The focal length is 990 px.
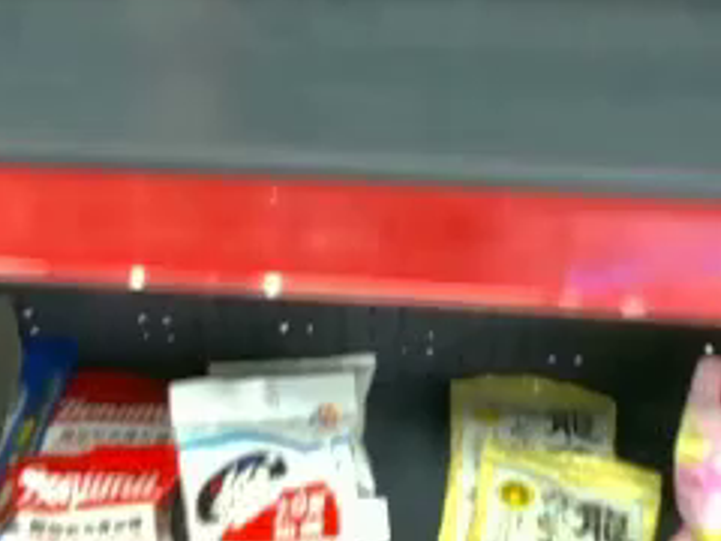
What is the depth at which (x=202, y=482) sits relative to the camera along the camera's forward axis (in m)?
0.71

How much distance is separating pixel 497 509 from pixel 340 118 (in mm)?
429

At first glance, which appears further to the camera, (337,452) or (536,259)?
(337,452)

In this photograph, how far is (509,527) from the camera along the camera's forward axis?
2.338 feet

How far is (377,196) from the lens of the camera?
0.34 meters

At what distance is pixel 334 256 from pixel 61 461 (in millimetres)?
462

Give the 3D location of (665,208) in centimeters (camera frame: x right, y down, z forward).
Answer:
(10.2, -2.0, 34.0)

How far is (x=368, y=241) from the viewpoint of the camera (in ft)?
1.14

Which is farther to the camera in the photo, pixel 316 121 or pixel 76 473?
pixel 76 473

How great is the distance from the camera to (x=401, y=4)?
1.521 ft

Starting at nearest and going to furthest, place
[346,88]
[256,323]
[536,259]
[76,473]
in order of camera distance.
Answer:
[536,259] → [346,88] → [76,473] → [256,323]

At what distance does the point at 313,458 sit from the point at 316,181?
42.3 centimetres

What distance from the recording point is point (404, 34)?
1.438 ft

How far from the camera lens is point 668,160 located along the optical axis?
359 mm

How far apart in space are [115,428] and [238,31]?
435mm

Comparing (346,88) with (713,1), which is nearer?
(346,88)

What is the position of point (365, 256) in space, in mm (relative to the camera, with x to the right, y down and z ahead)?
(2, -4, 350)

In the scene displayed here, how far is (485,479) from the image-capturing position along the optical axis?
2.447ft

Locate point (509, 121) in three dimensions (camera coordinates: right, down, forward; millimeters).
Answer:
(55, -55, 380)

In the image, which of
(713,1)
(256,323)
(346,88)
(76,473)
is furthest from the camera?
(256,323)

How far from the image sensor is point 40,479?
714 millimetres

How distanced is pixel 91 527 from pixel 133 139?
1.340 ft
